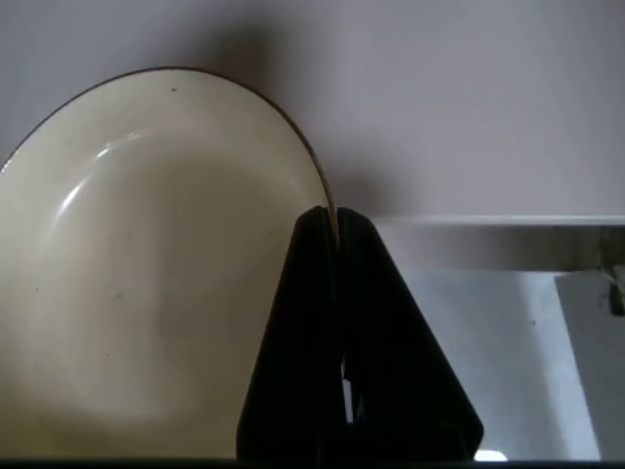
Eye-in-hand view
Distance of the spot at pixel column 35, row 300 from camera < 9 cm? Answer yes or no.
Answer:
no
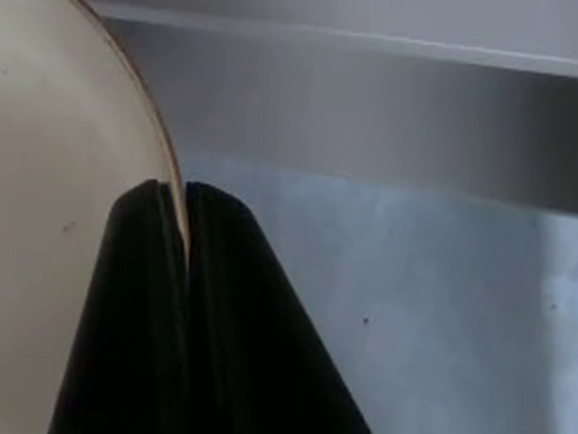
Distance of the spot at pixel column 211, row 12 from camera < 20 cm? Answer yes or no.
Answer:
no
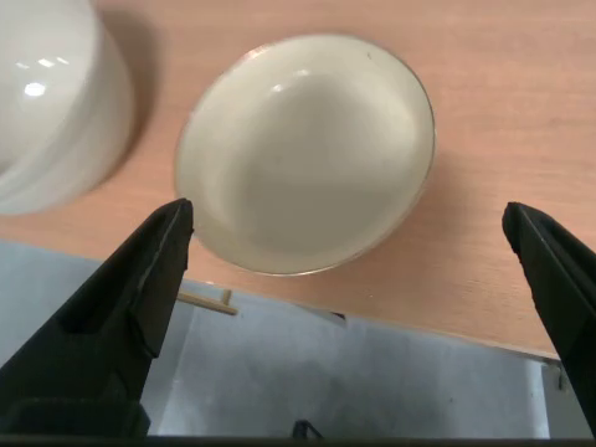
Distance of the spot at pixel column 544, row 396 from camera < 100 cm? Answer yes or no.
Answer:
yes
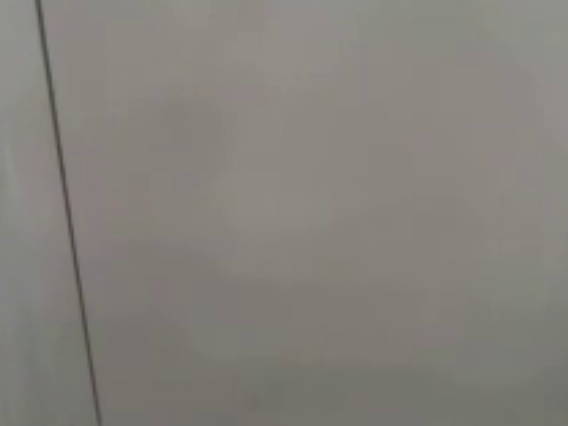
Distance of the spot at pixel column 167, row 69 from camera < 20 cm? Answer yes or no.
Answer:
no
